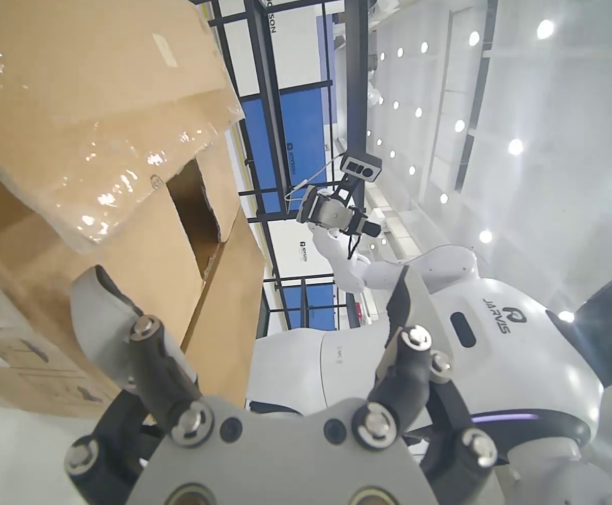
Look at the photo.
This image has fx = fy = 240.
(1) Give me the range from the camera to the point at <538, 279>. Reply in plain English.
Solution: The point at <538, 279> sits 3.62 meters from the camera.
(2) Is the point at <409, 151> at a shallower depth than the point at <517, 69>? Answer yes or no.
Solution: no
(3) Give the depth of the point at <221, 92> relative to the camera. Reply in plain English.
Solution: From where the picture was taken, the point at <221, 92> is about 0.25 meters away.
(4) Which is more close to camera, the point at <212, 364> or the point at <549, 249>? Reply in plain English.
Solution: Of the point at <212, 364> and the point at <549, 249>, nearest the camera position is the point at <212, 364>.
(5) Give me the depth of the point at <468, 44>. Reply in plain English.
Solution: From the lens, the point at <468, 44> is about 3.63 meters away.
